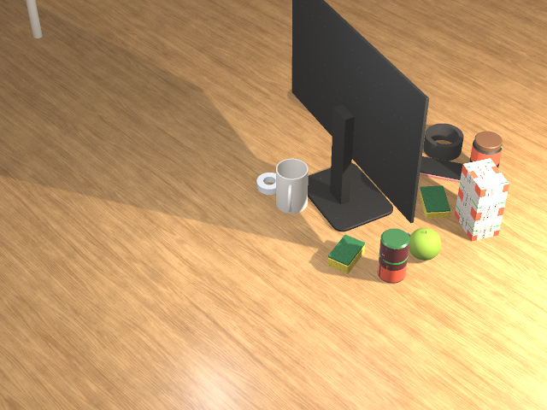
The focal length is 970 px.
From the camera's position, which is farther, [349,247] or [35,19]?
[35,19]

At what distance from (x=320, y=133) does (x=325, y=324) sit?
68.0cm

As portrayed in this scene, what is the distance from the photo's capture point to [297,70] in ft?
8.111

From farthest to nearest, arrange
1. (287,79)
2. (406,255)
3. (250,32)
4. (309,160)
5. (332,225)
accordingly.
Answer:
(250,32) → (287,79) → (309,160) → (332,225) → (406,255)

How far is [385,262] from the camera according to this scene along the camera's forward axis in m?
2.206

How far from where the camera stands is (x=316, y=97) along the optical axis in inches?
95.20

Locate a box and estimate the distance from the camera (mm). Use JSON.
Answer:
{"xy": [481, 199], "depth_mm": 2255}

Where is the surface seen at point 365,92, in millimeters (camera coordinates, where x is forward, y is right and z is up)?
(2172, 207, 253)

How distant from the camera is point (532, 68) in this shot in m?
2.876

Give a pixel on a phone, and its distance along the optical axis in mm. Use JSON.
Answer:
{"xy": [441, 169], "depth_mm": 2531}

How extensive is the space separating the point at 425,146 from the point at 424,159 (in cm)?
4.2

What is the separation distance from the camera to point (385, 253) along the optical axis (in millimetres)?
2188

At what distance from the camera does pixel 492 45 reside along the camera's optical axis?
296.7cm

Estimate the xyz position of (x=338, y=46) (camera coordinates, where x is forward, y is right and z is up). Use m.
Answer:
(2.219, 0.148, 0.364)

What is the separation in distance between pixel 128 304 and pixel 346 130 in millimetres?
649

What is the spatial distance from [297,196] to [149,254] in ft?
1.278

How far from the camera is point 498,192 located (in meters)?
2.257

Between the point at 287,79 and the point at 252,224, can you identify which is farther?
the point at 287,79

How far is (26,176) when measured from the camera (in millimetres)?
2538
